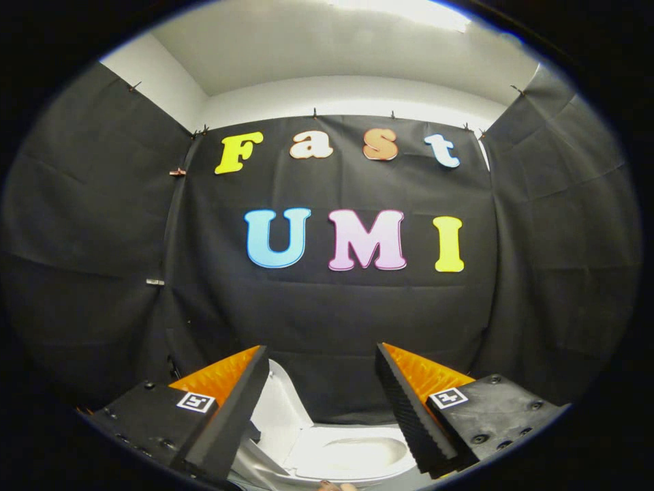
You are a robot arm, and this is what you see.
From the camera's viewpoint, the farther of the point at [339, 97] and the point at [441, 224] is the point at [339, 97].
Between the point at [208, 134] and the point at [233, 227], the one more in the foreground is the point at [233, 227].
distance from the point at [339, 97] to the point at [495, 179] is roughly 126.8 cm
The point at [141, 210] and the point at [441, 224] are 148.8 cm apart.
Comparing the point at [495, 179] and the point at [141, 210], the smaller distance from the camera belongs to the point at [141, 210].
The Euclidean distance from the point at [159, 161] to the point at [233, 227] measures 66.4 cm.
